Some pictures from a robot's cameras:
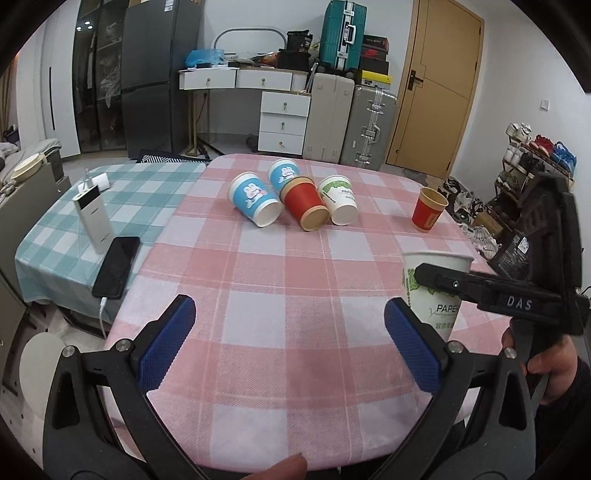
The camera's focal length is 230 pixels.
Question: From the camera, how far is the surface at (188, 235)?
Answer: It's about 36.4 centimetres away.

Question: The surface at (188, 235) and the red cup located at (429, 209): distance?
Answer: About 48.1 centimetres apart.

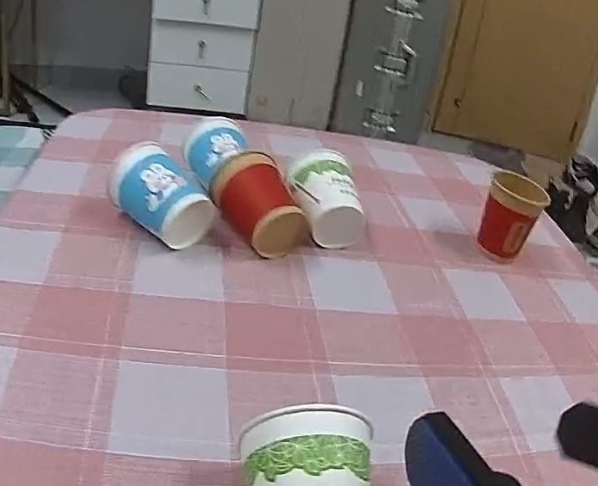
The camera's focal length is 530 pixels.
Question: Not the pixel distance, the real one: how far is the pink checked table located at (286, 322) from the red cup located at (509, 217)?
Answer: approx 29.0 centimetres

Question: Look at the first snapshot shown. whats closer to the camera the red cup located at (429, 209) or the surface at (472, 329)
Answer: Should be the surface at (472, 329).

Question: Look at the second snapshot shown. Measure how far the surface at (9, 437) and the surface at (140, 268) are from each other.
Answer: Best guess: 19.6 centimetres.

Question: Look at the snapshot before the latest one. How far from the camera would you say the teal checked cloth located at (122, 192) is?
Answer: 59.8 centimetres from the camera.

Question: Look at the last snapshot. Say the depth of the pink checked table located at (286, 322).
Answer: Depth: 41.9 centimetres.

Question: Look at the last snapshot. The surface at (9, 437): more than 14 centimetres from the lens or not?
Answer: yes

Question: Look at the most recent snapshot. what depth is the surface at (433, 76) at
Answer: The depth is 184.4 centimetres.

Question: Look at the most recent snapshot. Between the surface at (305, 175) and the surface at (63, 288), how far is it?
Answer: They're about 26.0 centimetres apart.

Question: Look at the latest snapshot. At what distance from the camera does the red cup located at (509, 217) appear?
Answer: That's 54.9 centimetres.

